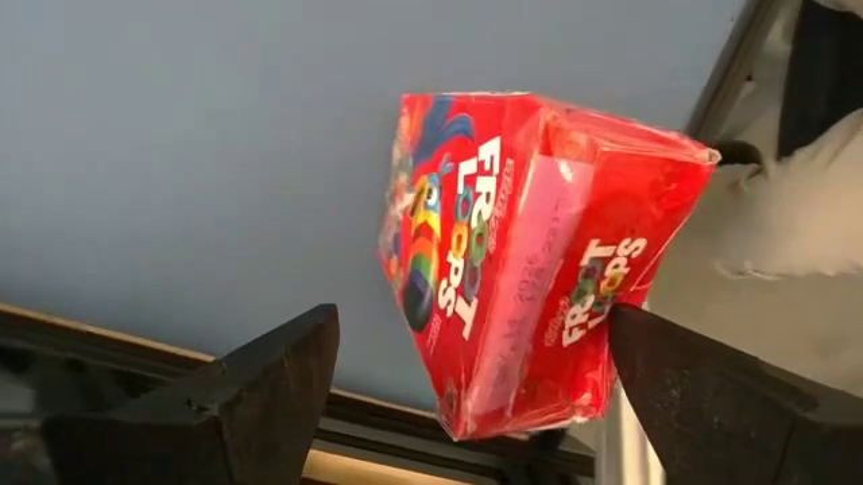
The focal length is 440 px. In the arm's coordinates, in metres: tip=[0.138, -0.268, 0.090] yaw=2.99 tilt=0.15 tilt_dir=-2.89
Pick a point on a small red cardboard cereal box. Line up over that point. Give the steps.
Small red cardboard cereal box: at (531, 256)
Going straight down, the gripper lands at: (475, 322)
Gap right in the image ~ 0.007 m
Gap up in the image ~ 0.023 m
Image right, in the arm's axes = (cos(yaw), sin(yaw)) = (cos(2.99), sin(2.99)) = (-0.989, 0.151)
Image up, in the arm's axes = (-sin(yaw), cos(yaw)) = (-0.151, -0.989)
Move = gap right * image right + gap up * image up = 0.007 * (-0.989, 0.151) + 0.023 * (-0.151, -0.989) = (-0.010, -0.022) m
Target = tip + move = (0.138, -0.268) + (-0.010, -0.022) = (0.128, -0.290) m
Length of the move = sqrt((-0.010)**2 + (-0.022)**2) = 0.024 m
Lined up before the move (within 0.02 m)? 0.024 >= 0.02, so no
